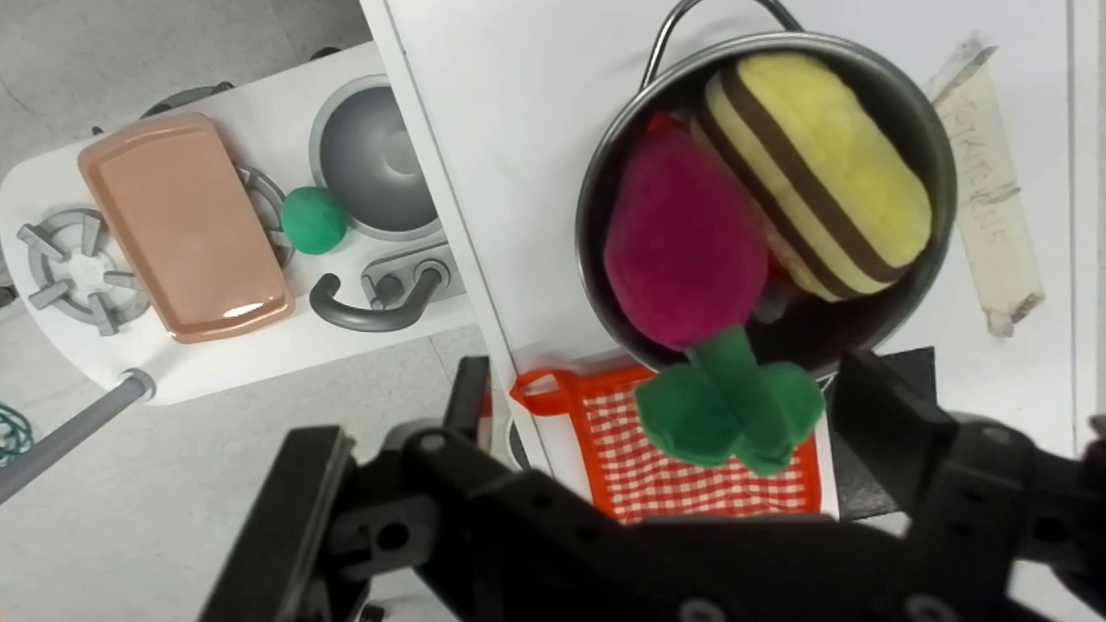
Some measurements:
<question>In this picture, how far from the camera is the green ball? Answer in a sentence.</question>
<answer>The z-distance from the camera to the green ball is 61.4 centimetres.</answer>
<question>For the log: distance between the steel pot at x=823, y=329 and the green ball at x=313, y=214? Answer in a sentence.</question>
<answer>The distance of the steel pot at x=823, y=329 from the green ball at x=313, y=214 is about 51.8 centimetres.</answer>
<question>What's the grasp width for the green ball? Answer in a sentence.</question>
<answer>Side to side, the width of the green ball is about 5.8 centimetres.</answer>
